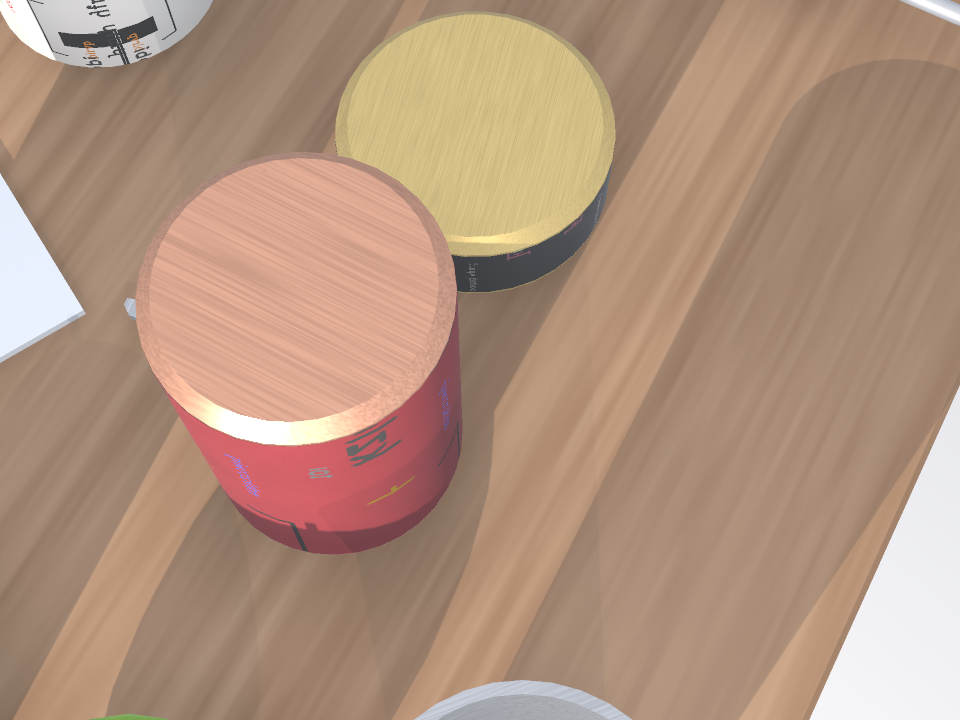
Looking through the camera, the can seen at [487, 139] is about 17 in away.
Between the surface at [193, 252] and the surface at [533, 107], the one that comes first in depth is the surface at [193, 252].
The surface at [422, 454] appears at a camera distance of 14 in.
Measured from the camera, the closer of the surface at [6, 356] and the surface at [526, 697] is the surface at [526, 697].
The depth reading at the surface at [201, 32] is 19 in.
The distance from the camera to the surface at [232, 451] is 13 in.
